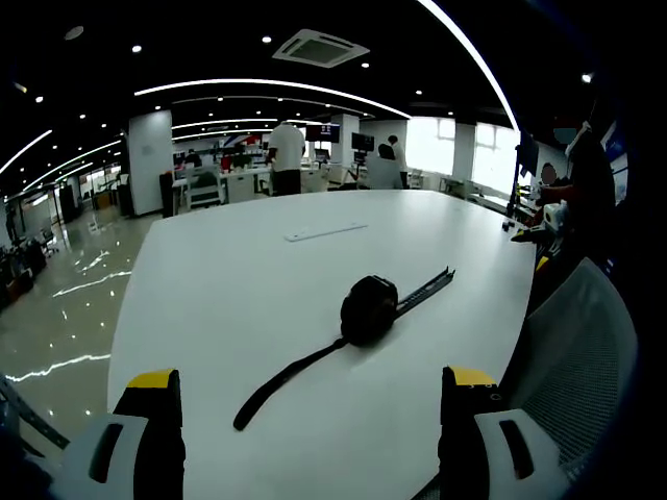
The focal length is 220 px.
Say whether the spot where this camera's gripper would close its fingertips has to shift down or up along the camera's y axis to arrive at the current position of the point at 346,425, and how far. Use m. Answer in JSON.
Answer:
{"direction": "down", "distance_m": 0.112}

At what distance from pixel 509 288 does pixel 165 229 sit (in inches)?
45.43

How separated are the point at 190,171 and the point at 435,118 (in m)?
5.963

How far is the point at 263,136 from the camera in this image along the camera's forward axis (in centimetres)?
570.1

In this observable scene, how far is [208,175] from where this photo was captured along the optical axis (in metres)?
2.653

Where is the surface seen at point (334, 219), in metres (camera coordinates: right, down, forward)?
(0.045, -0.163, 0.789)

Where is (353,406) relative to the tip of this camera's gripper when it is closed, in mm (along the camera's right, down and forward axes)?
(32, 101, 93)

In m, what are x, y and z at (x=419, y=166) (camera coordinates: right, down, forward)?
(2.784, -2.791, 5.406)

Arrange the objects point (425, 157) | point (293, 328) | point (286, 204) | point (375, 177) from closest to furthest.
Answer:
point (293, 328), point (286, 204), point (375, 177), point (425, 157)

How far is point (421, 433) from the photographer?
0.554 ft

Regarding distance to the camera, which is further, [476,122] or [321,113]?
[321,113]

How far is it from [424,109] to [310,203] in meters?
6.086

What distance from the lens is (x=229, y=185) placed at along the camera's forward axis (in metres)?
3.211

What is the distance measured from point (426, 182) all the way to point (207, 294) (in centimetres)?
572.6

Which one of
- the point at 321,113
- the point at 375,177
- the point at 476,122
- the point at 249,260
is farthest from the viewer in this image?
the point at 321,113

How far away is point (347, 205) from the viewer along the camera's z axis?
97.2cm

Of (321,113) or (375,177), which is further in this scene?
(321,113)

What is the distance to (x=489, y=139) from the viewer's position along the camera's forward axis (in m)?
3.428

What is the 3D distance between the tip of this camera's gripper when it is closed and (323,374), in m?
0.153

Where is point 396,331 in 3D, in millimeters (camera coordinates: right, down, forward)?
(114, 103, 311)

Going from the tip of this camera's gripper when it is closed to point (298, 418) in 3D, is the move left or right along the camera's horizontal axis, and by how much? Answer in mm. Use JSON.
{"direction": "left", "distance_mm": 28}

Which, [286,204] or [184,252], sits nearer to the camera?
[184,252]

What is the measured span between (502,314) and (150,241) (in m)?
1.032

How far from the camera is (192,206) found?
2714mm

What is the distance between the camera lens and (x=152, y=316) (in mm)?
307

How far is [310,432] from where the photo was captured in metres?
0.180

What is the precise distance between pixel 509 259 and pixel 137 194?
5915 millimetres
